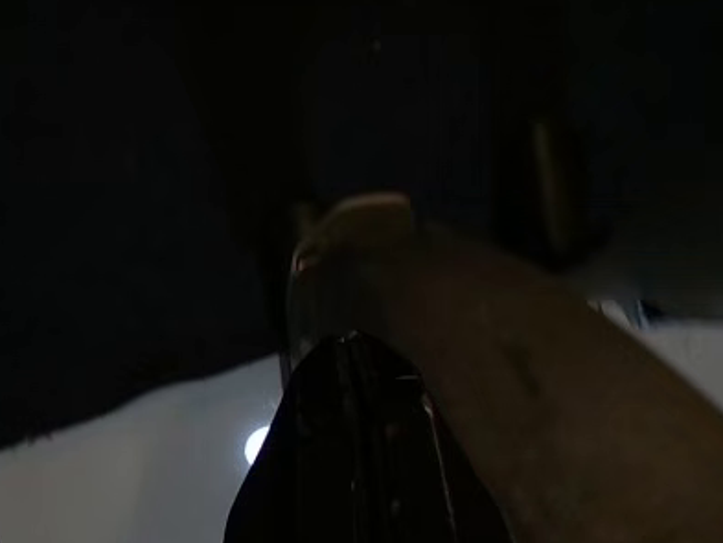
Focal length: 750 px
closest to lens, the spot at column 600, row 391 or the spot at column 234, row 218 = the spot at column 600, row 391
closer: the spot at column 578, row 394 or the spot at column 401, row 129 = the spot at column 578, row 394
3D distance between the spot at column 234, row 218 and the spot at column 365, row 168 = 5 inches
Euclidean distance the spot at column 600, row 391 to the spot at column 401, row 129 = 20 inches
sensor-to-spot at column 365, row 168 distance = 25 inches
